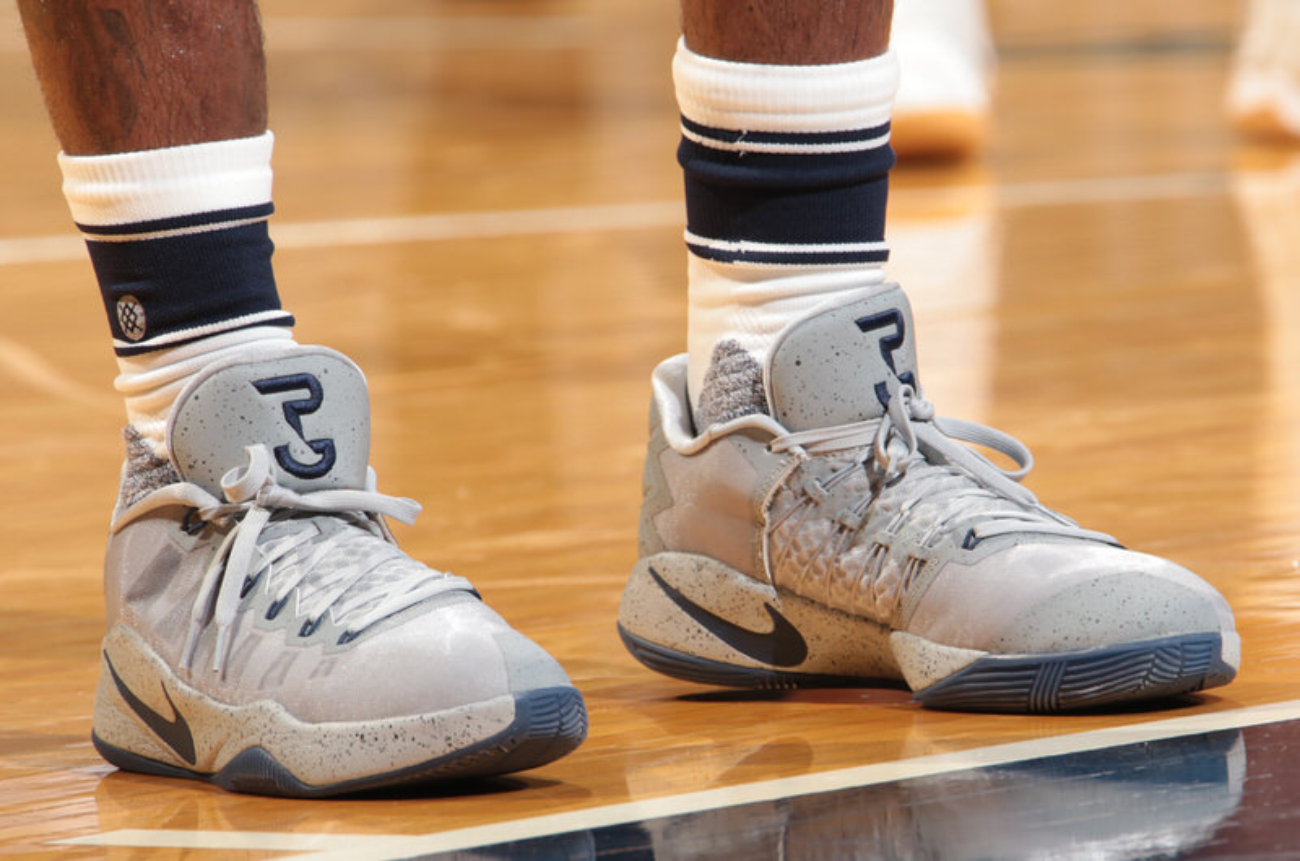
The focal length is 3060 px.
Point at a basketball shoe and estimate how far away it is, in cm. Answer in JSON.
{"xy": [892, 548], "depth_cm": 146.4}
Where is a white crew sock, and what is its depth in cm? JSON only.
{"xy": [774, 208], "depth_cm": 151.5}
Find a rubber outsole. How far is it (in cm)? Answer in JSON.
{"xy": [1000, 674], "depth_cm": 140.2}
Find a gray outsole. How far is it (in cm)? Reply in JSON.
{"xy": [491, 756], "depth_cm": 131.2}
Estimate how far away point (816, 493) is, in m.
1.484
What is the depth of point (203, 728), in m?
1.378
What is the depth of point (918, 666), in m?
1.432
